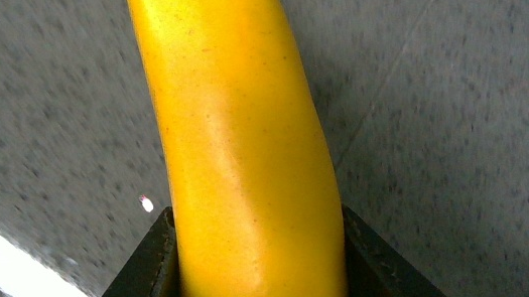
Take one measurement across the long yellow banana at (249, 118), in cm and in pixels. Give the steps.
Real size ~ 3.2 cm
Endpoints: (160, 132), (314, 109)
Size in the image = sqrt((314 - 160)**2 + (132 - 109)**2) = 156 px
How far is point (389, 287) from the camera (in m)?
0.069
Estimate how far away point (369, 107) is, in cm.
15.6
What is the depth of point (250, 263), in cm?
7.1
